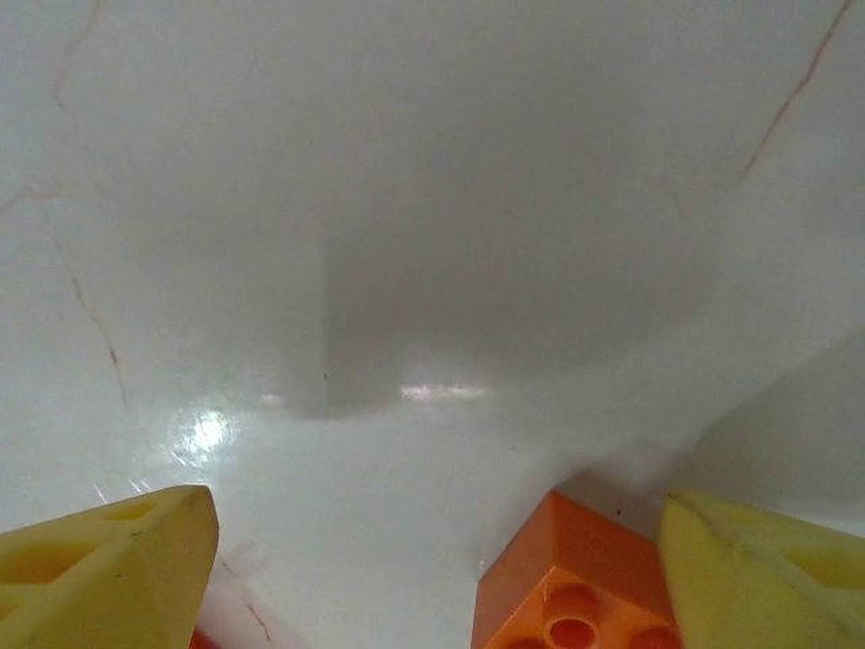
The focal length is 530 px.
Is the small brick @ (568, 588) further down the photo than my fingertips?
yes
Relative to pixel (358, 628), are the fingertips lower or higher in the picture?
higher
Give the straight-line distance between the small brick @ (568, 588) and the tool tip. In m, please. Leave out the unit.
0.025
